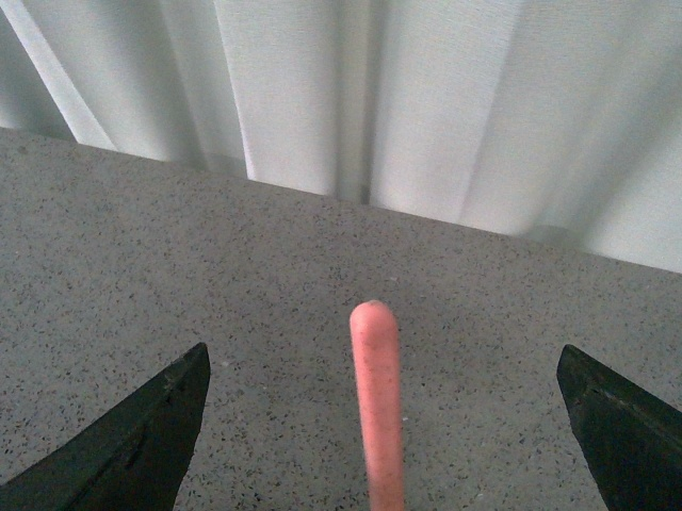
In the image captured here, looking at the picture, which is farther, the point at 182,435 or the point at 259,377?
the point at 259,377

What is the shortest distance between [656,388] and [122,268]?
39.5 cm

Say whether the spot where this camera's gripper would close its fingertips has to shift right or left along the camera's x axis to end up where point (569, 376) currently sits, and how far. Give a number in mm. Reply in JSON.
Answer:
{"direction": "right", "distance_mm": 44}

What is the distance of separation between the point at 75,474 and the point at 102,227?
348 mm

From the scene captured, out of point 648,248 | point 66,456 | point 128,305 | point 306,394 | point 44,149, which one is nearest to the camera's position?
point 66,456

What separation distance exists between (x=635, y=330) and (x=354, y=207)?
9.29 inches

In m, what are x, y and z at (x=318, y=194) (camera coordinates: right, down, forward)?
(-0.022, -0.061, 0.389)

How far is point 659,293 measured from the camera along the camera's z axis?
1.067 feet

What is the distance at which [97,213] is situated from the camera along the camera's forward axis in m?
0.37

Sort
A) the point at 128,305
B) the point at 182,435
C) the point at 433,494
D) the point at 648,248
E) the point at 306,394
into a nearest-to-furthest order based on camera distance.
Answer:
1. the point at 182,435
2. the point at 433,494
3. the point at 306,394
4. the point at 128,305
5. the point at 648,248

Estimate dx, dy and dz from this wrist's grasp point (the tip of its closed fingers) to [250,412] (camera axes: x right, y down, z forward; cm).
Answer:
(-6.5, 7.3, 16.5)

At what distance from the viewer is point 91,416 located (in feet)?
0.86

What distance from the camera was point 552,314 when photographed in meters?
0.31

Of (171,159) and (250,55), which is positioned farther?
(171,159)

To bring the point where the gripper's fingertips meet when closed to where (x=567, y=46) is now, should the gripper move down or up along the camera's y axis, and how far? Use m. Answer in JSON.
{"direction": "up", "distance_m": 0.145}

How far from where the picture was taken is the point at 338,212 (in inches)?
14.69

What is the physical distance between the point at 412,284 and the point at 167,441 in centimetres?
26.3

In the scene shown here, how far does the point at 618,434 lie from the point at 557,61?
0.24 metres

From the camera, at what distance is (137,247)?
34.7 centimetres

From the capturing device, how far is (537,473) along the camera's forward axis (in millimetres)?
246

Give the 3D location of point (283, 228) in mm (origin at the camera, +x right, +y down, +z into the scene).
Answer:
(-49, -28, 361)

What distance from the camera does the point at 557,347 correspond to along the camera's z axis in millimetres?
296

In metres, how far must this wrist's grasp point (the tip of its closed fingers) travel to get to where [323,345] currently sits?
0.20

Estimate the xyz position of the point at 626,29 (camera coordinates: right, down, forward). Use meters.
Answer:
(0.163, -0.133, 0.241)

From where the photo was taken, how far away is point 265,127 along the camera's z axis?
1.124ft

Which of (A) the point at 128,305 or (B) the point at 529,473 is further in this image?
(A) the point at 128,305

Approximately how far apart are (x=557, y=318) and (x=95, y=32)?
1.344ft
